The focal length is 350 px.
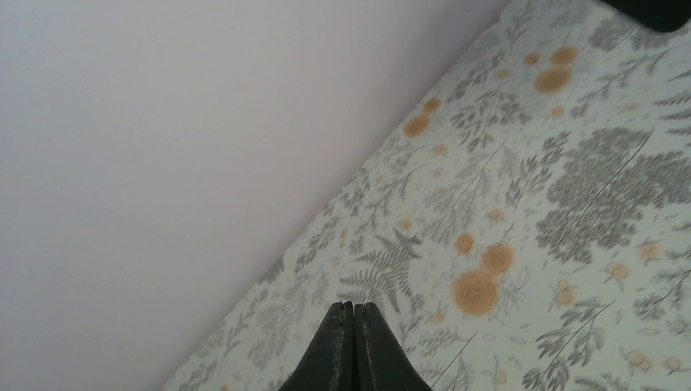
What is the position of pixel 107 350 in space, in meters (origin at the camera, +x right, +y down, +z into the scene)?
(-0.325, 0.212, 0.474)

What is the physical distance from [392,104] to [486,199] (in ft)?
0.710

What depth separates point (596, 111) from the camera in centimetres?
37.7

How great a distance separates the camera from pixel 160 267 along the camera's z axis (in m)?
0.458

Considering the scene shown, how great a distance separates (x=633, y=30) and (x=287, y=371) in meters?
0.573

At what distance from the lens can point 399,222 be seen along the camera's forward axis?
0.450 m

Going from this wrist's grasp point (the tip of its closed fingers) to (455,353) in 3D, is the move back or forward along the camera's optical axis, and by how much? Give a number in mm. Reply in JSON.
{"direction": "forward", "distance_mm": 237}

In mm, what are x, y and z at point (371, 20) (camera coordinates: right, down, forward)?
(31, -223, 451)

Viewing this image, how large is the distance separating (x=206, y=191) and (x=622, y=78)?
496mm

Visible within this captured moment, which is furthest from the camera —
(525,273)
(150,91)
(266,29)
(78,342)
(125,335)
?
(125,335)

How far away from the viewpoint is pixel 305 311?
462 millimetres

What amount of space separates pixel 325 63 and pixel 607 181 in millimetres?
335

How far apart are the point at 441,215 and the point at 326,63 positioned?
23.8cm

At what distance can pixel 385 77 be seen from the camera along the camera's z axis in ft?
1.657

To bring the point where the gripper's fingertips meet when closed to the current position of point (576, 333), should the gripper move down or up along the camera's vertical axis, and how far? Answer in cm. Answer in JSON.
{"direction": "down", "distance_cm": 8.0}

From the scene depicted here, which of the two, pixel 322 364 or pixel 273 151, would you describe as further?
pixel 273 151

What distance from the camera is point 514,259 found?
346mm

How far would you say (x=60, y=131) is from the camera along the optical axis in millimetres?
337

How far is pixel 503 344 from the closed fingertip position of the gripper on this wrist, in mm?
277

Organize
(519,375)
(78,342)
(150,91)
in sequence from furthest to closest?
1. (78,342)
2. (150,91)
3. (519,375)

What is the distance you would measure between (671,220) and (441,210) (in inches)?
8.13

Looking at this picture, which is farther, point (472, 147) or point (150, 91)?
point (472, 147)

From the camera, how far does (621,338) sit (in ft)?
0.885

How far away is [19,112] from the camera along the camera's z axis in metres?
0.316

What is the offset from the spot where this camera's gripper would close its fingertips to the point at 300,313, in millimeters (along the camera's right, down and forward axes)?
(-63, 122, 369)

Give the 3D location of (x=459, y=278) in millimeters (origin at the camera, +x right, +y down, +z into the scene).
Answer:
(117, 87, 367)
